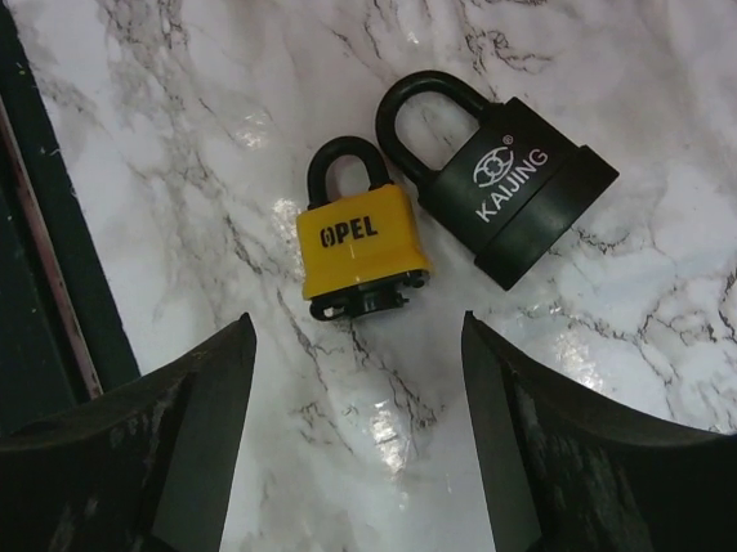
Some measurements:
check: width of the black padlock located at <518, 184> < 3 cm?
No
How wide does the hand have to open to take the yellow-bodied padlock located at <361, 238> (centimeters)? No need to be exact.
Looks like 4 cm.
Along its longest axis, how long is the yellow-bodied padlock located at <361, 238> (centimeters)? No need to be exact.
It comes to about 7 cm.
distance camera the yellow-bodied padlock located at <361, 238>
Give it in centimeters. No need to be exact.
Depth: 18 cm.
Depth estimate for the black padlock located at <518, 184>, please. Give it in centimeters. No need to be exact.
The camera is 18 cm from the black padlock located at <518, 184>.
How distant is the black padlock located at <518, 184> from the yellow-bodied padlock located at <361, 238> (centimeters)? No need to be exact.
My estimate is 6 cm.
